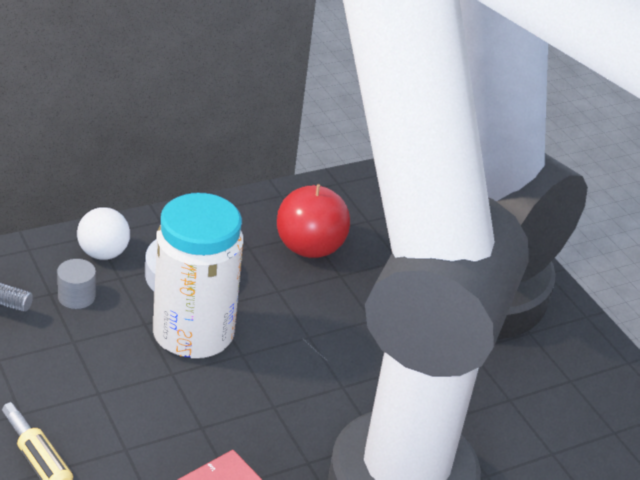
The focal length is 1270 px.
Q1. Depth check: is the ball located at (103, 233) in front of the screwdriver located at (37, 448) from the camera's point of view? Format: JSON
A1. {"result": false}

Q2. What depth would a depth sensor at the camera report for the cylinder located at (76, 283)? Give it in inches. Format: JSON
A2. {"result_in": 39}

Q3. how far away is pixel (116, 198) from the camera in this shot
Give it in inches. Format: JSON
A3. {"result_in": 60}

Q4. What depth does the camera see pixel (75, 289) at? Give it in inches. Format: JSON
A4. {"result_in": 39}

